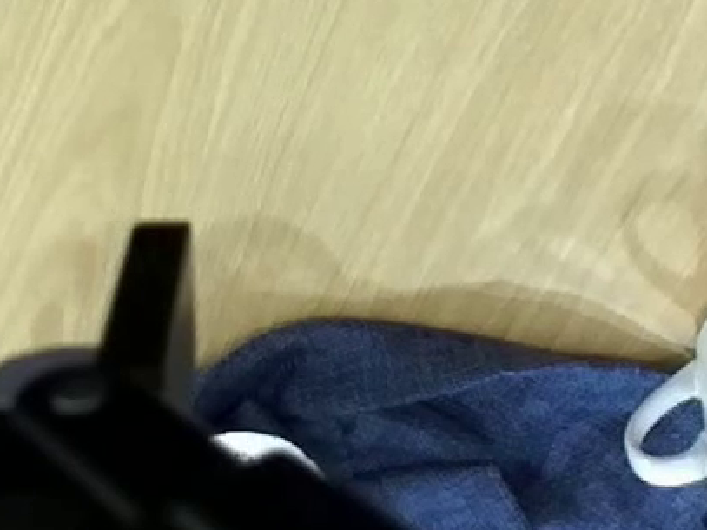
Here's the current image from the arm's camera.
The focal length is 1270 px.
measured depth of the surface at (x=322, y=468): 73.9 cm.
the surface at (x=541, y=254) depth: 70.9 cm.
lens-to-surface at (x=139, y=16) distance: 65.9 cm.
the surface at (x=683, y=172) depth estimate: 67.5 cm.
the surface at (x=699, y=150) depth from viewpoint: 66.7 cm.
